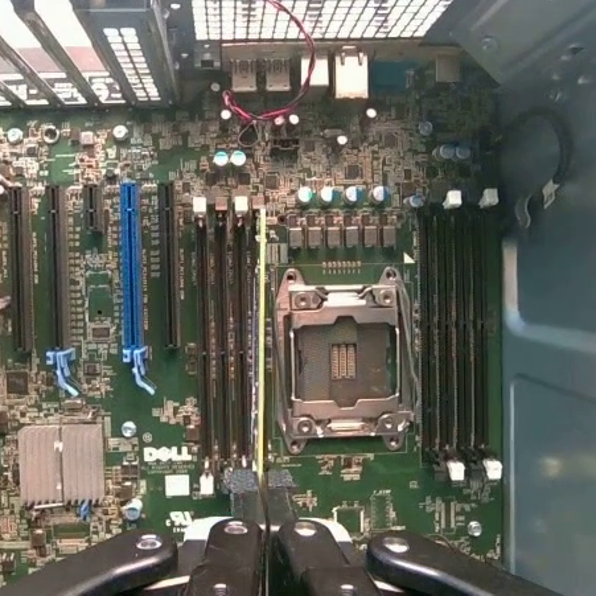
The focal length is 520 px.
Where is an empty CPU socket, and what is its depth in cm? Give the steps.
Location: (342, 360)
Edges: (341, 286), (345, 436)
Size in pixels = √((345 - 341)² + (436 - 286)²) = 150 px
Real size ≈ 8.4 cm
Depth = focal length · real size / size in pixels = 520 · 8.4 / 150 = 29.1 cm
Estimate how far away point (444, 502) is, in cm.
29.7
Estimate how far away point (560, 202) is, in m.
0.246
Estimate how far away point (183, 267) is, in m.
0.292
